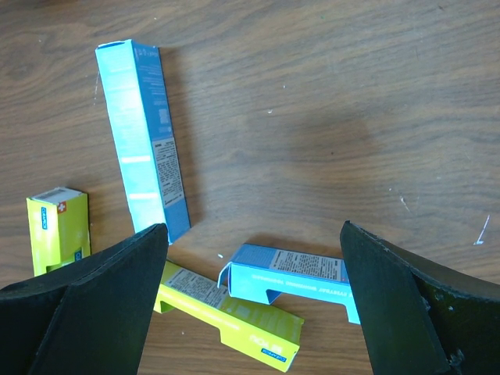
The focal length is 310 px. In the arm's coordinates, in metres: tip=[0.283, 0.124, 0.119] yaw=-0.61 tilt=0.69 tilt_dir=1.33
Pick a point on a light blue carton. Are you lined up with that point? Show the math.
Light blue carton: at (259, 273)
Where the gripper would land if it went straight down: (292, 183)
Offset right in the picture ≈ -0.018 m
Offset up in the picture ≈ -0.065 m
Picture right, in the arm's axes = (cos(yaw), sin(yaw)) = (cos(-0.61), sin(-0.61)) = (0.820, -0.573)
Picture up, in the arm's axes = (-sin(yaw), cos(yaw)) = (0.573, 0.820)
Move = offset right × picture right + offset up × picture up = -0.018 × (0.820, -0.573) + (-0.065) × (0.573, 0.820) = (-0.052, -0.043) m
Goal = tip + move = (0.283, 0.124) + (-0.052, -0.043) = (0.231, 0.081) m
Distance to move = √((-0.052)² + (-0.043)²) = 0.067 m
Lined up (within 0.02 m)? 0.067 ≥ 0.02, so no
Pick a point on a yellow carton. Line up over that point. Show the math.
Yellow carton: at (58, 211)
Where the gripper would land if it went straight down: (292, 183)
Offset right in the picture ≈ -0.209 m
Offset up in the picture ≈ -0.030 m
Picture right, in the arm's axes = (cos(yaw), sin(yaw)) = (cos(-0.61), sin(-0.61)) = (0.820, -0.573)
Picture up, in the arm's axes = (-sin(yaw), cos(yaw)) = (0.573, 0.820)
Move = offset right × picture right + offset up × picture up = -0.209 × (0.820, -0.573) + (-0.030) × (0.573, 0.820) = (-0.189, 0.095) m
Goal = tip + move = (0.283, 0.124) + (-0.189, 0.095) = (0.094, 0.219) m
Distance to move = √((-0.189)² + 0.095²) = 0.212 m
Lined up before moving (within 0.02 m)? 0.212 ≥ 0.02, so no
